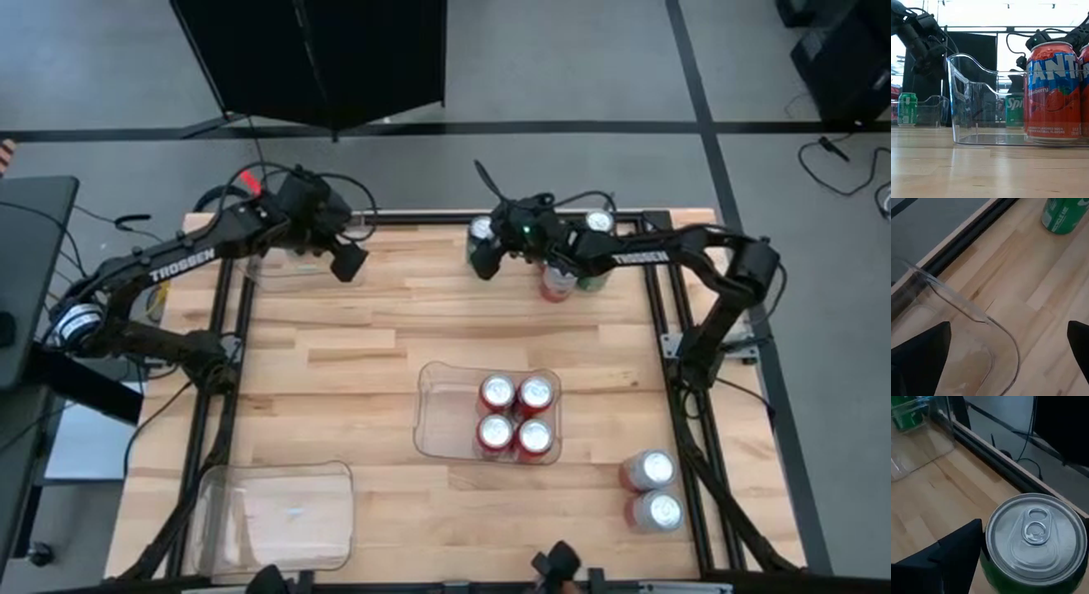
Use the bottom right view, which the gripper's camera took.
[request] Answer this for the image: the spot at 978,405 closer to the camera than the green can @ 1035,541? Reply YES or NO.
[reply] NO
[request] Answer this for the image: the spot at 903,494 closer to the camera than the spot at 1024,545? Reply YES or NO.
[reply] NO
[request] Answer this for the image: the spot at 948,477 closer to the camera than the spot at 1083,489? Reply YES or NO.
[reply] YES
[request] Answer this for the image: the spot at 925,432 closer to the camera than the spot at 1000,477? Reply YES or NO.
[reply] NO
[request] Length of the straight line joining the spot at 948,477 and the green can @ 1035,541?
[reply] 24.2 centimetres
